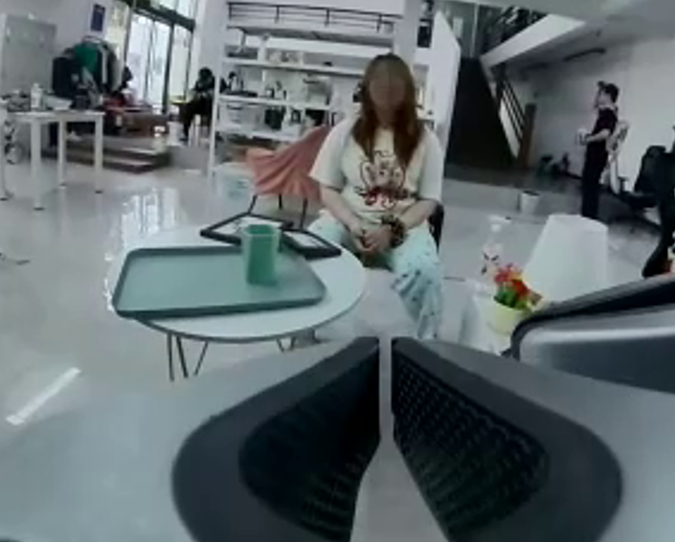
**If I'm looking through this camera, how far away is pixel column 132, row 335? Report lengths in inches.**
60.9

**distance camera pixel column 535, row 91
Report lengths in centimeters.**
478.3

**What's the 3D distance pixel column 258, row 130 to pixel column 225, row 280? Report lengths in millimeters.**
3375

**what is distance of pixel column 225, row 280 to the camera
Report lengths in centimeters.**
64.8

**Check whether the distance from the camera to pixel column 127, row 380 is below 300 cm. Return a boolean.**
true

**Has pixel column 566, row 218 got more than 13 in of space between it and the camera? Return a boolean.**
true

